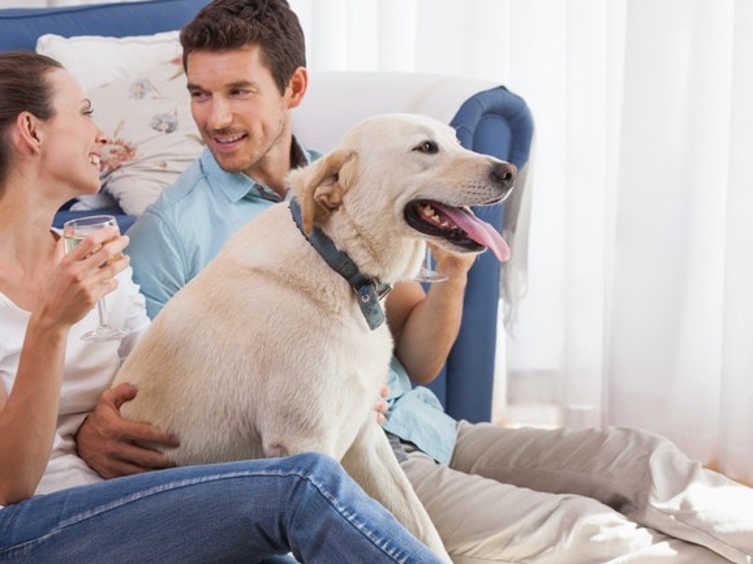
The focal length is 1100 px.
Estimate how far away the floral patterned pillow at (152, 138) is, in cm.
271.5
